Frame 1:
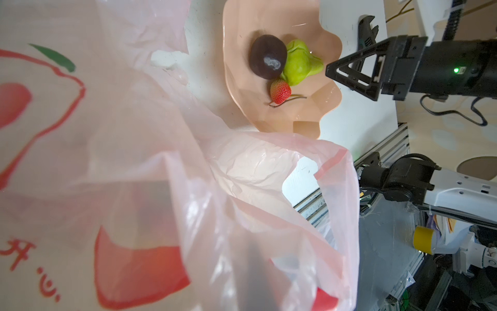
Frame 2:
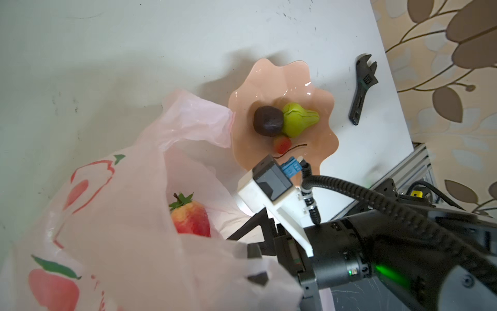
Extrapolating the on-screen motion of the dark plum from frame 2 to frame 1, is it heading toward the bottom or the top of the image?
The top.
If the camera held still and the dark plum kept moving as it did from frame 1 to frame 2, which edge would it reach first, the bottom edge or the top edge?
The bottom edge.
